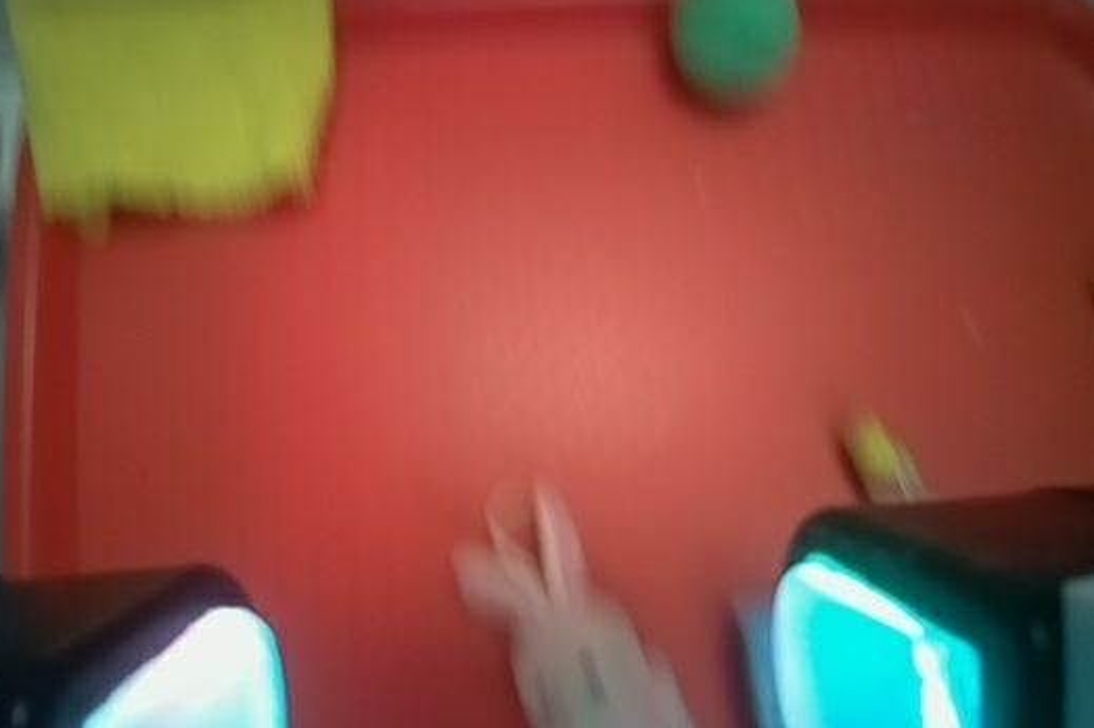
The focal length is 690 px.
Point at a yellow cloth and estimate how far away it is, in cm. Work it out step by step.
Pixel: (168, 65)
Endpoints: (23, 99), (333, 49)
Apparent size = sqrt((333 - 23)^2 + (99 - 49)^2) = 314 px
True size ≈ 10.2 cm
Distance = focal length * true size / apparent size = 690 * 10.2 / 314 = 22.4 cm
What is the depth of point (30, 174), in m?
0.221
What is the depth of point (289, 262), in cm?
22.7
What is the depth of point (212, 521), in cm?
21.6
